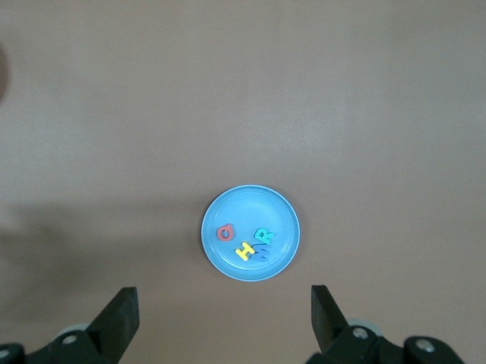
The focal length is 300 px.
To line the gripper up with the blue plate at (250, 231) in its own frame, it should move 2.8 centimeters to the right and 9.1 centimeters down.
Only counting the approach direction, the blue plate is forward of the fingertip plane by 43.5 centimeters.
